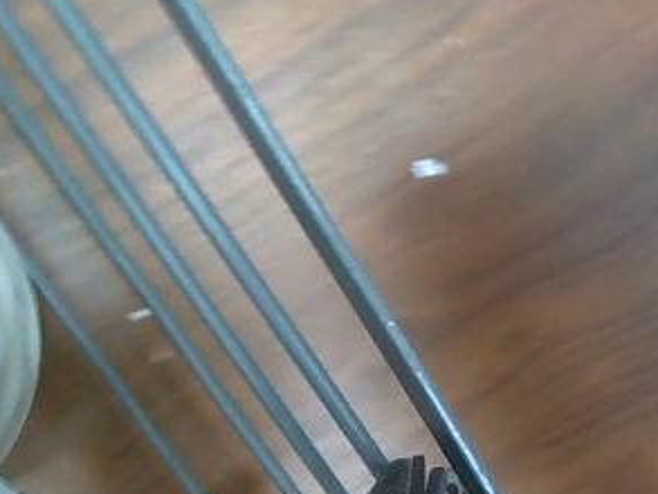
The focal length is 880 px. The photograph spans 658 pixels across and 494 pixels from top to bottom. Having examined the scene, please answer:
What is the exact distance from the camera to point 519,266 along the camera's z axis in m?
0.24

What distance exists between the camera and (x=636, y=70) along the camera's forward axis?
0.25 meters

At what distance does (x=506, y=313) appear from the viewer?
238 mm

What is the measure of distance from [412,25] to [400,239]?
56mm

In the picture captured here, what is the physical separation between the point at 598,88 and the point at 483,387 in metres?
0.09

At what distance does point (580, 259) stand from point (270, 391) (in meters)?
0.09

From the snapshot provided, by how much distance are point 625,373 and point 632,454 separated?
0.96 inches

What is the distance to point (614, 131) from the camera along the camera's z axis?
246 millimetres

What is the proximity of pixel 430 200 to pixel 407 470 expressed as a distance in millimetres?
111

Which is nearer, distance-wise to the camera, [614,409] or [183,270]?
[183,270]

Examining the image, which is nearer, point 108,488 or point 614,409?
point 108,488

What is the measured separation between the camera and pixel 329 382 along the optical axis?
22.7 cm

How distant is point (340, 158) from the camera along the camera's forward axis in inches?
9.07

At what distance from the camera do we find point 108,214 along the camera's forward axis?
0.22m

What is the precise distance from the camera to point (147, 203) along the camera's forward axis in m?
0.22

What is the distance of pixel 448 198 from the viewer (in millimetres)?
235

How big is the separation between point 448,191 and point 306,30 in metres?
0.05

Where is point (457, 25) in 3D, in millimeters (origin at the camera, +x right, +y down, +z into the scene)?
(35, -59, 238)

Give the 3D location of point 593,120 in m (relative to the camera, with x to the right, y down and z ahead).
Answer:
(0.075, -0.036, 0.245)

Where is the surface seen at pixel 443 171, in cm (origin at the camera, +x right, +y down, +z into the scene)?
(3.1, -2.0, 23.6)

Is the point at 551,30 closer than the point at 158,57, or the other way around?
the point at 158,57
